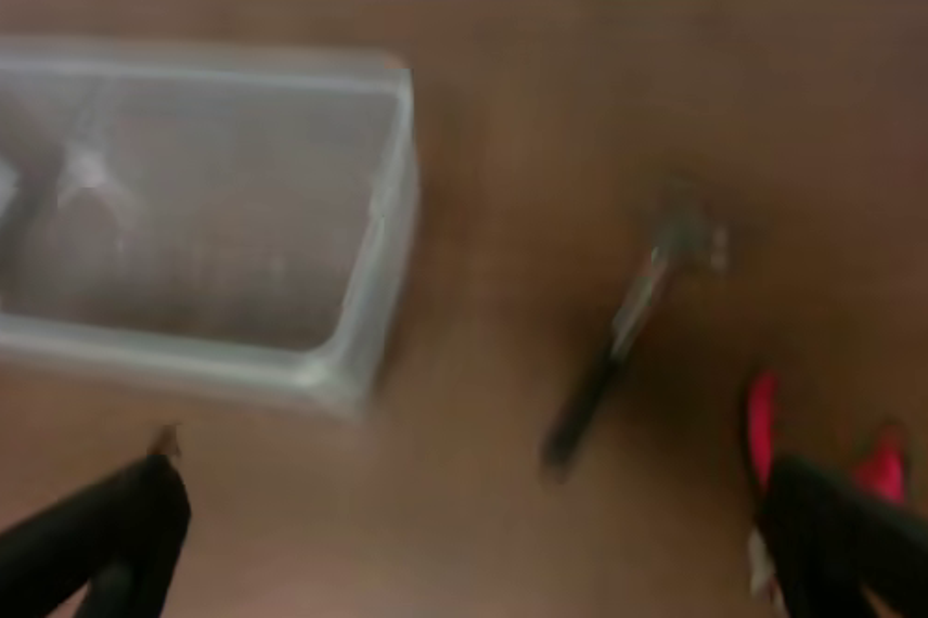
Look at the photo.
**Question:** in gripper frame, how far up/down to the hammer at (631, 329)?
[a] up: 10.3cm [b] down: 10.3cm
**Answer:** [b] down: 10.3cm

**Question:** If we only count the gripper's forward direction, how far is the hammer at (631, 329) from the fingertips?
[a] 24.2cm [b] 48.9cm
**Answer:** [a] 24.2cm

